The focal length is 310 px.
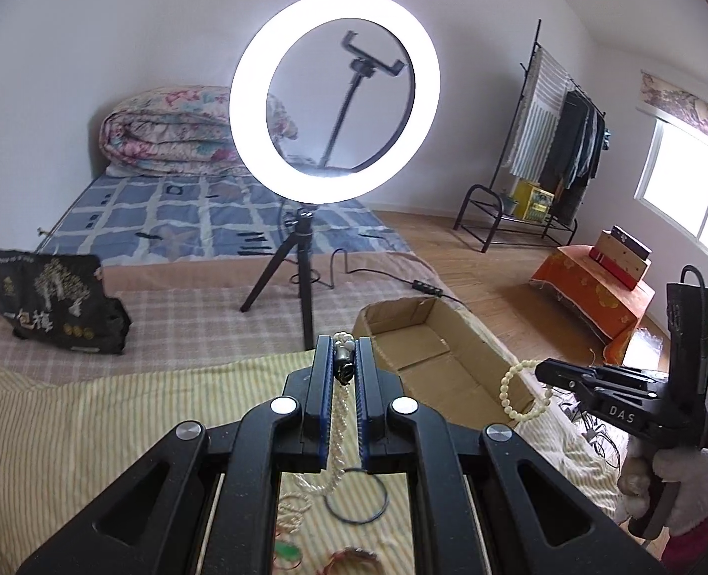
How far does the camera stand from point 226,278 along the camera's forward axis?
52.4cm

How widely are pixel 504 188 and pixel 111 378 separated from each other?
238.7cm

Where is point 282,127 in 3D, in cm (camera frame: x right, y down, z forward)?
(-25.5, -57.3, 97.9)

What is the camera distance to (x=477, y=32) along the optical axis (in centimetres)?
138.4

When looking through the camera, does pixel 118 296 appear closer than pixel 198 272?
Yes

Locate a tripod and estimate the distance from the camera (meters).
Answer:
[299,262], 0.410 meters

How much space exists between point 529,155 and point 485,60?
737 mm

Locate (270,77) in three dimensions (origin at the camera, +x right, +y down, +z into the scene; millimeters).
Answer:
(-73, -186, 221)

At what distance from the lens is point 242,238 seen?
68.6 cm

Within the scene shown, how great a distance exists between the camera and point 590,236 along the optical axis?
2363mm

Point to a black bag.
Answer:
[58, 302]

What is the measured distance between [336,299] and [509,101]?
2279 mm

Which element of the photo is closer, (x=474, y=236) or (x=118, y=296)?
(x=118, y=296)

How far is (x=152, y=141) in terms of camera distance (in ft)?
2.61

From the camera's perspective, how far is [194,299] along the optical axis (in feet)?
1.50

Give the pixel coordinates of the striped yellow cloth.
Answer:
(90, 426)

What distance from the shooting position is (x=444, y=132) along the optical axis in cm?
181.9

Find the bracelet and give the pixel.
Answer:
(521, 391)

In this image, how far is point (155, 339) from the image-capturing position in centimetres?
36.9

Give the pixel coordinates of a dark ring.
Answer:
(356, 497)

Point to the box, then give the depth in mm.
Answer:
[420, 341], 508 mm

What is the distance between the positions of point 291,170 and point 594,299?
1697 millimetres

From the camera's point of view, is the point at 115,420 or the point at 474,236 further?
the point at 474,236
